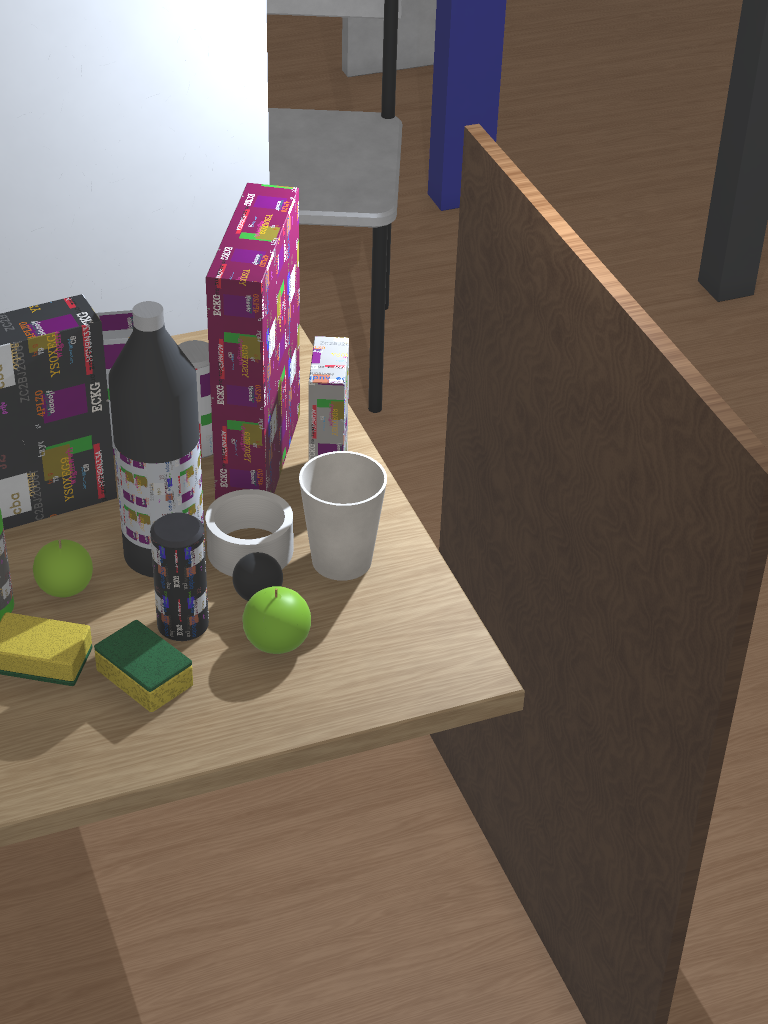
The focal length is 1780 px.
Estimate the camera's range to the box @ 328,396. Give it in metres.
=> Roughly 1.90 m
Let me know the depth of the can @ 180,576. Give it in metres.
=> Roughly 1.77 m
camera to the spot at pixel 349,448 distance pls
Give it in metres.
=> Roughly 2.09 m
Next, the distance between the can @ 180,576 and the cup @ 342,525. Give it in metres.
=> Roughly 0.18 m
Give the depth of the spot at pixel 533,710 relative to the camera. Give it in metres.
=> Roughly 2.45 m
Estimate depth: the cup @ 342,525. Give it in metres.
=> Roughly 1.85 m
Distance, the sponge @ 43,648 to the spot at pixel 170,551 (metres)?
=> Roughly 0.16 m
